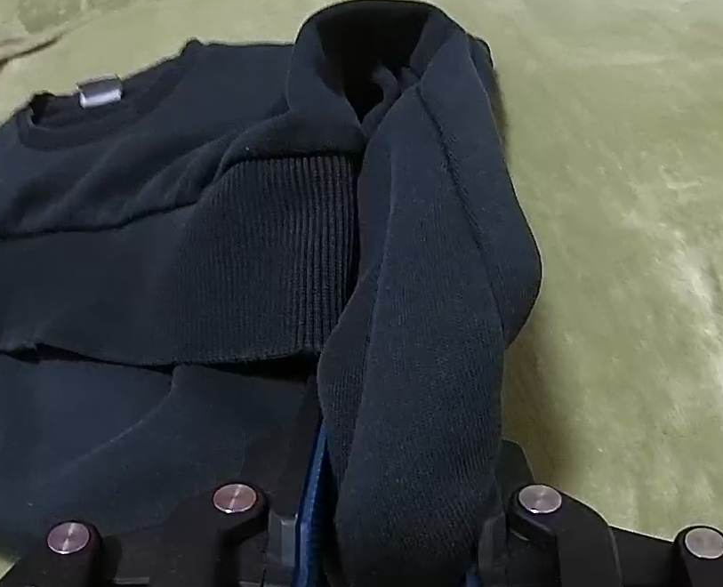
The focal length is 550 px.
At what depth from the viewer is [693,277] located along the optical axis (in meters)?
0.179

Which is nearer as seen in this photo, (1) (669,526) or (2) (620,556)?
(2) (620,556)

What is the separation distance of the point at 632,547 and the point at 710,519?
0.295 feet

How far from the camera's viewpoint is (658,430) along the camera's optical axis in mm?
152

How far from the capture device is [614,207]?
0.208 m

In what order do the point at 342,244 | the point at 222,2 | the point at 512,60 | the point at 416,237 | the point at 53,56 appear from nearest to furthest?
1. the point at 416,237
2. the point at 342,244
3. the point at 512,60
4. the point at 222,2
5. the point at 53,56

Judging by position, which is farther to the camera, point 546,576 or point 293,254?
point 293,254

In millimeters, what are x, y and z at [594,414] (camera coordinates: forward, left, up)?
(162, -74, -39)

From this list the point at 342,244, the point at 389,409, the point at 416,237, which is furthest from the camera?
the point at 342,244

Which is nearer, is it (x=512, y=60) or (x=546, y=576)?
(x=546, y=576)

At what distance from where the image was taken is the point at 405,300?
0.110 m

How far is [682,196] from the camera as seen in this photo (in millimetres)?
202

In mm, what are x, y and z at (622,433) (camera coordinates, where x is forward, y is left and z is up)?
(155, -81, -45)

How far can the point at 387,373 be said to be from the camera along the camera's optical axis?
0.101m

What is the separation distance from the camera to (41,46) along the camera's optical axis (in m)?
0.540

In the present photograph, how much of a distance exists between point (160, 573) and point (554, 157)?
0.226m

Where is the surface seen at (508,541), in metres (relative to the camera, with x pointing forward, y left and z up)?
(0.078, -0.022, -0.039)

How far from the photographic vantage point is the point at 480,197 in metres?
0.130

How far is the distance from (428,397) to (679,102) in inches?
9.26

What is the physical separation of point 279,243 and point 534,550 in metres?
0.106

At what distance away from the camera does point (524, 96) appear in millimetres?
263

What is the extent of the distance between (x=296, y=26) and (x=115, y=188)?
0.737ft

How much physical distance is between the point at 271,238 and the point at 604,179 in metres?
0.150
